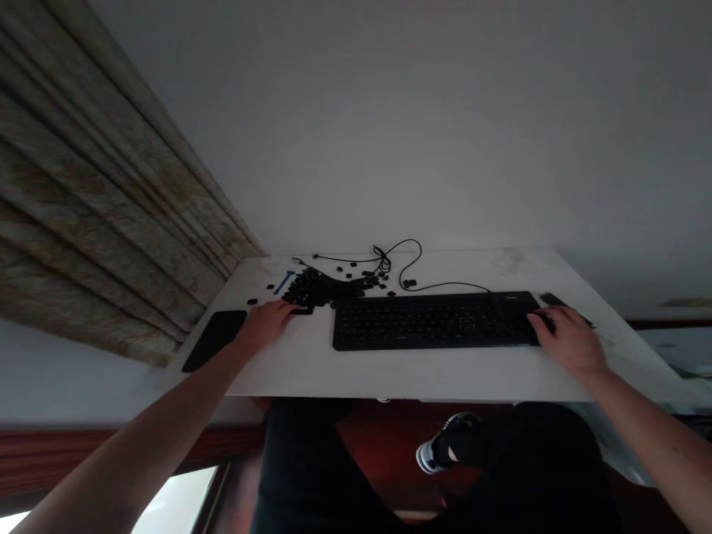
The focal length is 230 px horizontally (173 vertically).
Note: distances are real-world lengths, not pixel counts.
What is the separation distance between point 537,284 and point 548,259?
4.76 inches

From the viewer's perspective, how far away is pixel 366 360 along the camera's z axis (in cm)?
43.0

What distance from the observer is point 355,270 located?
610mm

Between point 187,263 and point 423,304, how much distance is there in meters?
0.510

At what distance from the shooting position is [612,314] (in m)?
0.434

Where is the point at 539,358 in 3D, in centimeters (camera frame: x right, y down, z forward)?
(31.7, 21.1, 39.1)

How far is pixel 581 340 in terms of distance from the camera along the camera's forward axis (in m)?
0.356

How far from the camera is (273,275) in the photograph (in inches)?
24.53

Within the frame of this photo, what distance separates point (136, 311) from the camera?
0.393 metres

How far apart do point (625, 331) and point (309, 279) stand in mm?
661

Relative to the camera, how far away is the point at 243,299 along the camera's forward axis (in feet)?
1.865

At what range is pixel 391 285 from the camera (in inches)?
21.93

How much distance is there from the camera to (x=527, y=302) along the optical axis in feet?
1.533

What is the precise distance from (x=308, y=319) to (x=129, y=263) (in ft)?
1.054

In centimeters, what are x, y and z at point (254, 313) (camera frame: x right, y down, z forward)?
(-20.8, 12.8, 48.3)

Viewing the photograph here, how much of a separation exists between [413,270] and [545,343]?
308 millimetres

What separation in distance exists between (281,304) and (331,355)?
17.0cm

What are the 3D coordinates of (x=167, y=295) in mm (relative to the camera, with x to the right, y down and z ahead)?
(-353, 71, 446)
